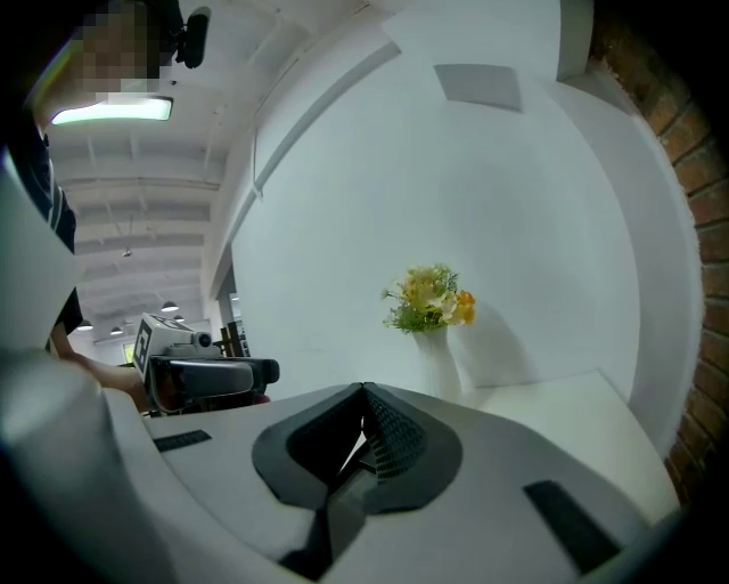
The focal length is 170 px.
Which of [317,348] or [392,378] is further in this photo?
[317,348]

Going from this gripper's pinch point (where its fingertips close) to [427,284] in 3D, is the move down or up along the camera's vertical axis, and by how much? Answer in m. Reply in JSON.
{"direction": "up", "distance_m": 0.072}

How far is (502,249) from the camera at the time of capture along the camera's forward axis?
1.154 ft

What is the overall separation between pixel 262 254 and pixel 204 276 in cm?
392.4

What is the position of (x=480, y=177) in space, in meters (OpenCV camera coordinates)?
(0.305, -0.311, 0.352)

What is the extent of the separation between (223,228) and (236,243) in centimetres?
49.5

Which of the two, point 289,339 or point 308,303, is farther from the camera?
point 289,339

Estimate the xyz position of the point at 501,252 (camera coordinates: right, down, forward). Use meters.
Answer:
(0.340, -0.105, 0.355)

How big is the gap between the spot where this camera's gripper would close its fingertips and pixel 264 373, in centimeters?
11.6

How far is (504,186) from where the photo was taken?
1.047 feet

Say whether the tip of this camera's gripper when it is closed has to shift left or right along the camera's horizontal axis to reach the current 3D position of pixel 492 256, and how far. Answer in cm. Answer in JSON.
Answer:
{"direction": "right", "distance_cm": 32.8}

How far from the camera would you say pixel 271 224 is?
1015 millimetres

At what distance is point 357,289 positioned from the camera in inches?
25.24

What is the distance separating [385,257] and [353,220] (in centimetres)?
19.9

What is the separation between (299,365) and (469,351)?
932mm

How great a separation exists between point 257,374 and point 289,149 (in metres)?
1.263

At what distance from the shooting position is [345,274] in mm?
667

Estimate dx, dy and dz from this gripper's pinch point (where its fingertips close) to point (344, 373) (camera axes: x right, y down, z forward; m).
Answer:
(-0.084, 0.302, 0.628)

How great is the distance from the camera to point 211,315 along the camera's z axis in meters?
4.231

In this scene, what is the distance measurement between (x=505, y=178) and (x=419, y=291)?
1.257 feet

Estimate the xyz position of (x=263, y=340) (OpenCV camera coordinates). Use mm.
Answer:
(-848, 382, 1300)

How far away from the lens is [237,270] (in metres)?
1.589

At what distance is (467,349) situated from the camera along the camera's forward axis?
42.6 centimetres

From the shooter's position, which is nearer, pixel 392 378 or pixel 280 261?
pixel 392 378

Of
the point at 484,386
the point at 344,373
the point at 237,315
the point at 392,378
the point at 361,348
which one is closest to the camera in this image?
the point at 484,386

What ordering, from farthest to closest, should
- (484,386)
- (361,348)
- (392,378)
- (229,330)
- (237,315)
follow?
(237,315) → (229,330) → (361,348) → (392,378) → (484,386)

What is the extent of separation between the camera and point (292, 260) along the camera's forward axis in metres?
0.889
